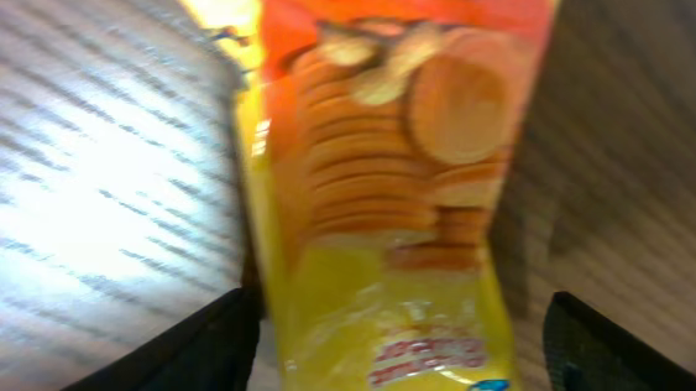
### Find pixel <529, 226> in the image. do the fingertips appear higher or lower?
lower

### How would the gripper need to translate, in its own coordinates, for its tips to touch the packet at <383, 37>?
left: 0.1cm, up: 6.4cm, back: 1.0cm

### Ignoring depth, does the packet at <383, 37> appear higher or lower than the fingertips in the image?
higher

